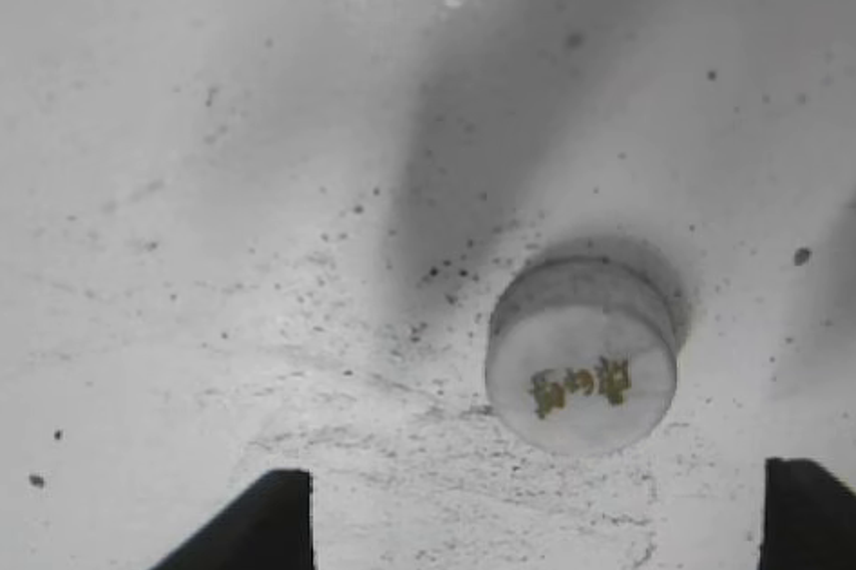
Operator: Q: lateral offset of the cap from the end effector's fingertips.
Robot: Right: 0.6 centimeters
Operator: By how much should the gripper move forward to bring its tips level with the cap?
Robot: 1.6 centimeters
